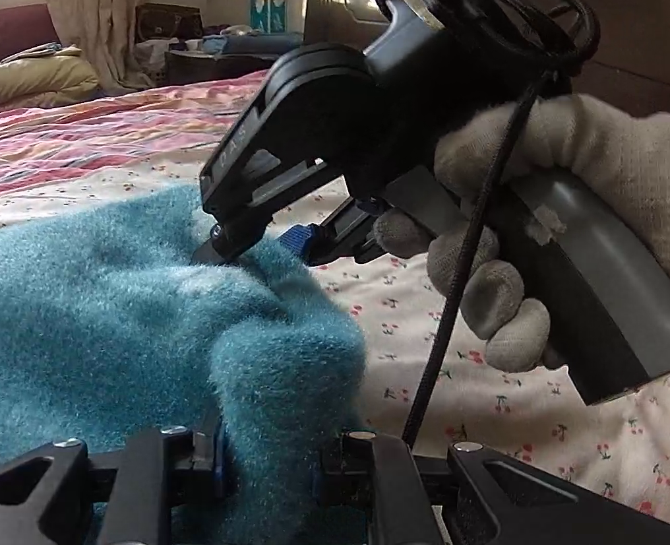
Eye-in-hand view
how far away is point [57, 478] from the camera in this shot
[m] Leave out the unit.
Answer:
0.070
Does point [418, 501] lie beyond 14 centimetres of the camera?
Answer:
no
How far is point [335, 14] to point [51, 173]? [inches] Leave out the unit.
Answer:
44.0
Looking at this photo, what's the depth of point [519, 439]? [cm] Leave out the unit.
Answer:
24.8
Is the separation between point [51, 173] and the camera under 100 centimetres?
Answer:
yes
